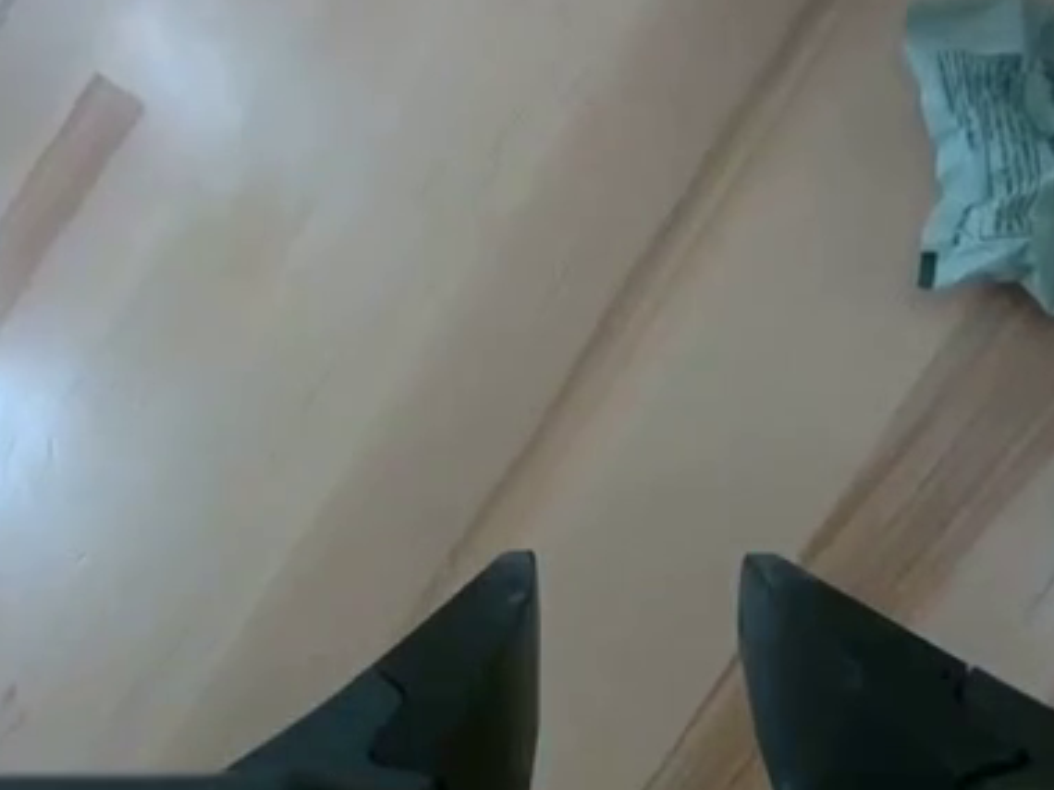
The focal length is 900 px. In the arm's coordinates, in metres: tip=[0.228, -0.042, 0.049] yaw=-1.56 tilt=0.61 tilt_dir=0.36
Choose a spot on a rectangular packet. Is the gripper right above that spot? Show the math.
Rectangular packet: at (1005, 54)
Going straight down, the gripper lands at: (690, 606)
Gap right in the picture ≈ 0.060 m
Gap up in the picture ≈ 0.093 m
Picture right, in the arm's axes = (cos(yaw), sin(yaw)) = (cos(-1.56), sin(-1.56)) = (0.011, -1.000)
Picture up, in the arm's axes = (-sin(yaw), cos(yaw)) = (1.000, 0.011)
Move = gap right × picture right + gap up × picture up = 0.060 × (0.011, -1.000) + 0.093 × (1.000, 0.011) = (0.094, -0.059) m
Target = tip + move = (0.228, -0.042) + (0.094, -0.059) = (0.322, -0.101) m
Length of the move = √(0.094² + (-0.059)²) = 0.111 m
Lined up (within 0.02 m)? 0.111 ≥ 0.02, so no
